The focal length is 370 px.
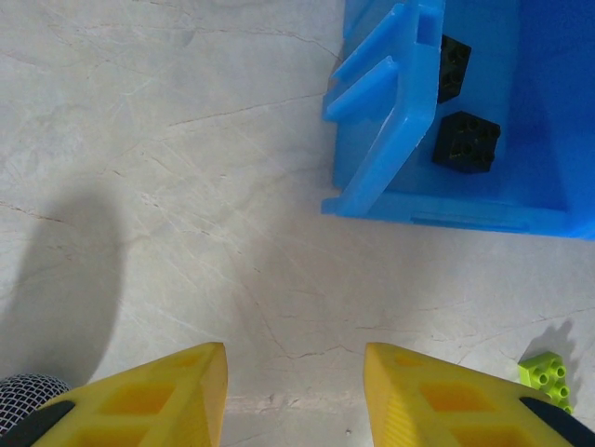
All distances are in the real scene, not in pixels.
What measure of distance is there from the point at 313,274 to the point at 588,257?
0.226 meters

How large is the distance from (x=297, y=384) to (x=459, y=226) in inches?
5.52

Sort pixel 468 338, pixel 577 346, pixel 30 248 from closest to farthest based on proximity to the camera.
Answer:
1. pixel 30 248
2. pixel 468 338
3. pixel 577 346

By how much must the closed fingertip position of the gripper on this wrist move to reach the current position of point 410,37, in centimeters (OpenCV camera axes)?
(4.0, -9.9, 3.2)

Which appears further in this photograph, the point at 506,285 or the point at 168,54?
the point at 506,285

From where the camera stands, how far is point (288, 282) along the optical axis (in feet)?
0.760

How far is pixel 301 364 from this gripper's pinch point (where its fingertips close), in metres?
0.154

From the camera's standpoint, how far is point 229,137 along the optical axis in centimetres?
21.9

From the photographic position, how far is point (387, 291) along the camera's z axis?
24.7cm

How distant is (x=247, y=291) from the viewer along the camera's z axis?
226 millimetres

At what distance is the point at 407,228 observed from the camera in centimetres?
24.9

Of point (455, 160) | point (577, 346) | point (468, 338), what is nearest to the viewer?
point (455, 160)

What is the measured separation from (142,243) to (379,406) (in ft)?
0.559

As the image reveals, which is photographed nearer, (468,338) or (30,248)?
(30,248)

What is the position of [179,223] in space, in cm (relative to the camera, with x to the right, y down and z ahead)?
(-6.6, -0.1, 21.5)

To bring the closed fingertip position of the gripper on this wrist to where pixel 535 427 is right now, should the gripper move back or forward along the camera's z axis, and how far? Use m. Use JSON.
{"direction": "back", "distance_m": 0.038}

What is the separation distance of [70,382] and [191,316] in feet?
0.247

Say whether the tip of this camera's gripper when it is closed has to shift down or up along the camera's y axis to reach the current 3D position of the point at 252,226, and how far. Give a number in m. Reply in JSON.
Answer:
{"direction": "up", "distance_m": 0.034}

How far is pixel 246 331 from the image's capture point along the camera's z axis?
227mm

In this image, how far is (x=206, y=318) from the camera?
221 mm

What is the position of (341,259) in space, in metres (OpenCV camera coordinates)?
(0.032, 0.023, 0.239)

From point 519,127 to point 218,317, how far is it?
0.776ft

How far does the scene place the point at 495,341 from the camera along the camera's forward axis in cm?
26.9

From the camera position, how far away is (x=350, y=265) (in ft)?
0.789

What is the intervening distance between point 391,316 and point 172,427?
0.701ft

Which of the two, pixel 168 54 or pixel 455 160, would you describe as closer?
pixel 168 54

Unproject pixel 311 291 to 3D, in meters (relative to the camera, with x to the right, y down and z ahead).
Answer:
(0.013, 0.043, 0.235)
